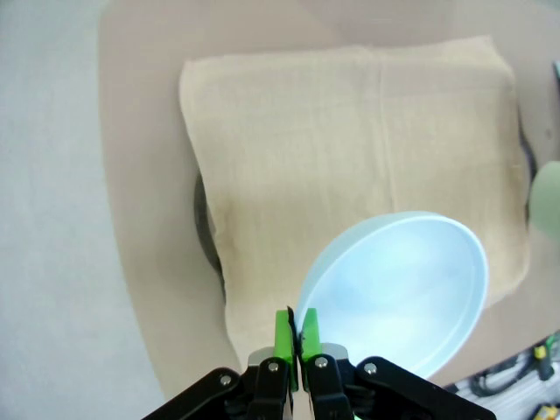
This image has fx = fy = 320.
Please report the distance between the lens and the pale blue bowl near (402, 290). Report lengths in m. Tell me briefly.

From the lens, the pale blue bowl near (402, 290) is about 0.156 m away.

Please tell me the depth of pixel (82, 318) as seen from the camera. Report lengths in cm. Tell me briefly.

The distance from the camera to pixel (82, 318) is 30.9 cm.

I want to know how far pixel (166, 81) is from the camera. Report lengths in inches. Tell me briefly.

Pixel (166, 81) lies at roughly 11.4 in from the camera.

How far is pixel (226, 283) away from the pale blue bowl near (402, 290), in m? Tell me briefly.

The 3D distance between pixel (226, 283) and the pale blue bowl near (402, 290) comes to 0.200 m.

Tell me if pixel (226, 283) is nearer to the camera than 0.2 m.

no

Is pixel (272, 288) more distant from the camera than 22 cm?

yes

